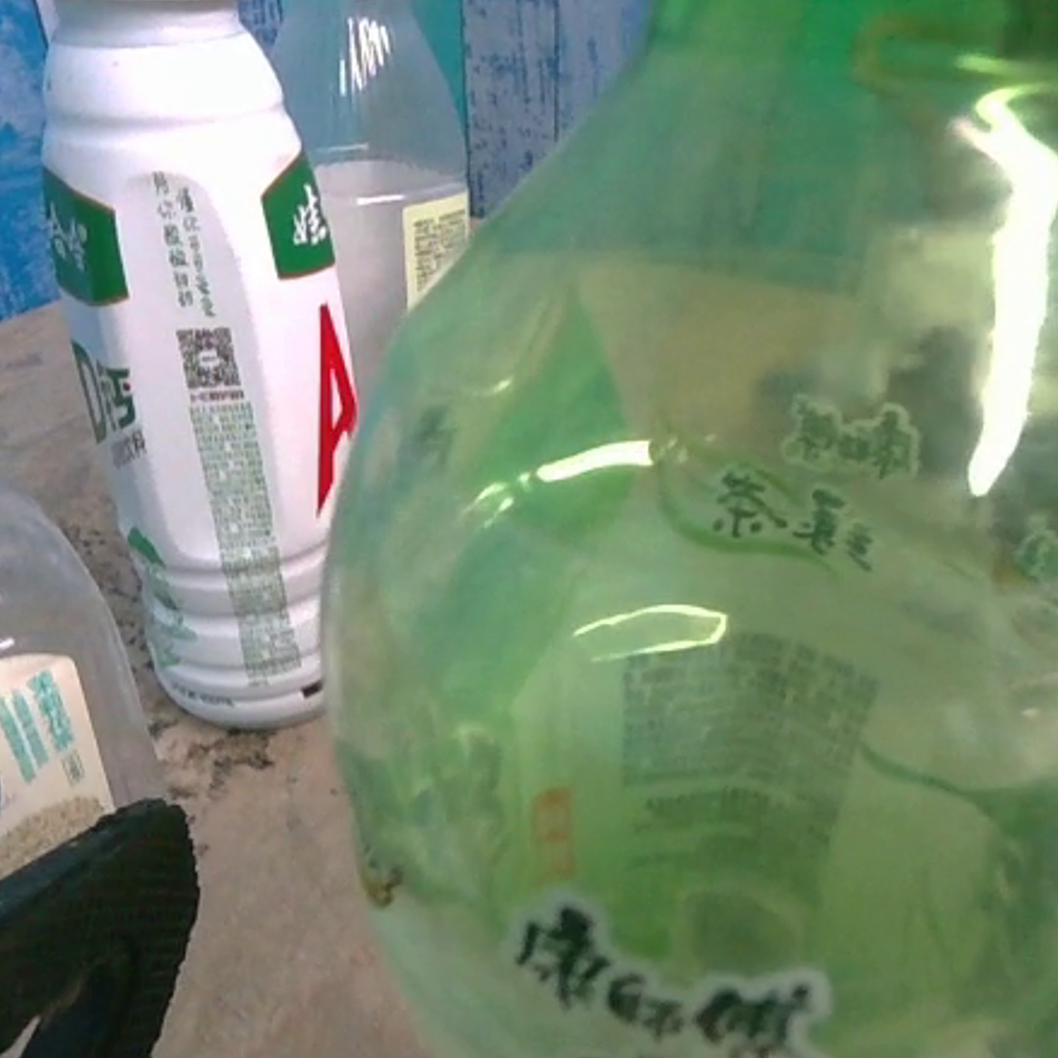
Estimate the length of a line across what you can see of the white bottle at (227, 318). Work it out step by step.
Physical size ≈ 6.0 cm
Opposite edges: (75, 353), (338, 293)
Apparent size = √((338 − 75)² + (353 − 293)²) = 270 px
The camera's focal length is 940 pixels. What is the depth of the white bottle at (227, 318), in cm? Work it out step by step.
Distance from the camera = focal length × physical size ÷ apparent size = 940 × 6.0 ÷ 270 = 20.9 cm
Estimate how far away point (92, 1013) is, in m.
0.08
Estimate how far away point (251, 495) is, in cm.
22.4
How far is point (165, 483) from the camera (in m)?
0.22
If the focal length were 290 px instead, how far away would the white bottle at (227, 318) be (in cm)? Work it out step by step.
Distance from the camera = focal length × physical size ÷ apparent size = 290 × 6.0 ÷ 270 = 6.4 cm
